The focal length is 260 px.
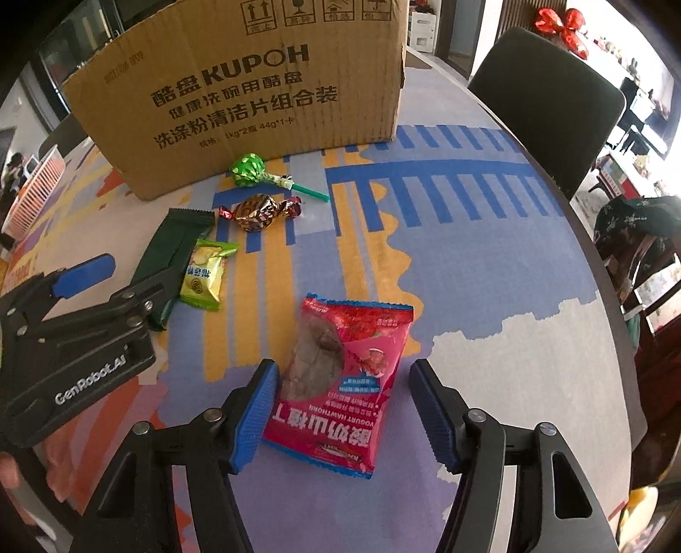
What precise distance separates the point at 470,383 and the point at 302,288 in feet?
0.337

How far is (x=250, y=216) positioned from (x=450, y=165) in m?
0.153

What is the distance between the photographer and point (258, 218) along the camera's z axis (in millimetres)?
145

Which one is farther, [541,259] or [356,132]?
[356,132]

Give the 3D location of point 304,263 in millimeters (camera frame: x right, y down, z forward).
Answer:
(-23, -17, 148)

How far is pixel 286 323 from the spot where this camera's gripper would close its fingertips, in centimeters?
3.8

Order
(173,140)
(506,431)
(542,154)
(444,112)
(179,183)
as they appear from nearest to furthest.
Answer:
(506,431), (173,140), (179,183), (444,112), (542,154)

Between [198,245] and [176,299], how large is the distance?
0.038m

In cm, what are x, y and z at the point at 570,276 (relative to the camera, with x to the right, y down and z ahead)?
(16.3, -1.2, 13.8)

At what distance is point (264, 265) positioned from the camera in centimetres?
14.9

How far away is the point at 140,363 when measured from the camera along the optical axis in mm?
80

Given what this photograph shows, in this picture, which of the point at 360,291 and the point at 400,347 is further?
the point at 360,291

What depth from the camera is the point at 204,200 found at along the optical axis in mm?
173

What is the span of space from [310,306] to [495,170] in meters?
0.185

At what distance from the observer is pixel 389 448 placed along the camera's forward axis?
109 millimetres

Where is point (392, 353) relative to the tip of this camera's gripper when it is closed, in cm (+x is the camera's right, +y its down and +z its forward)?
(2.0, -1.1, -1.9)

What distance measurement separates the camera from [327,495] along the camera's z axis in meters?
0.100

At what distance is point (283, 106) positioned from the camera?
0.453 feet

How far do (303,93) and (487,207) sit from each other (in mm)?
148

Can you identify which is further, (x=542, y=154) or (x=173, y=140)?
(x=542, y=154)

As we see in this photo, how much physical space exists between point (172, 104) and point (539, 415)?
0.293 meters

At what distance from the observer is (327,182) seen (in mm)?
171

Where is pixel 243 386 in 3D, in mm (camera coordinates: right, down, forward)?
(-52, 48, 123)

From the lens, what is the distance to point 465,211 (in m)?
0.159

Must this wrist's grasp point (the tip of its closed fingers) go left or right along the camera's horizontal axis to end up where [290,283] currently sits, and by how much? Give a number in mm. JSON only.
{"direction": "left", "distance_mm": 31}

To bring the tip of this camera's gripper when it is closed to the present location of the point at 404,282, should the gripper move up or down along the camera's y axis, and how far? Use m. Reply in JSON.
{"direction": "up", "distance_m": 0.043}

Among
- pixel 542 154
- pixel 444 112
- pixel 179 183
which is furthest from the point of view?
pixel 542 154
